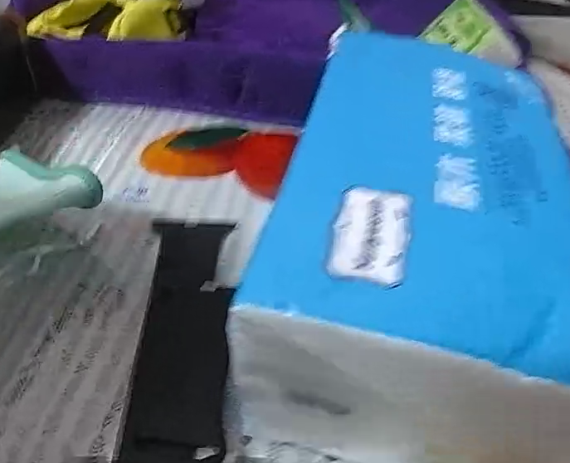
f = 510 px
| point x=143, y=21 depth | 28.2 centimetres |
| Distance (point x=143, y=21, point x=269, y=182) | 14.5 centimetres |
| lens-to-point x=269, y=182 distance | 21.7 centimetres |
| distance between point x=391, y=407 and point x=426, y=462 | 2.6 centimetres |
| lens-to-point x=61, y=54 distance | 25.3 centimetres |
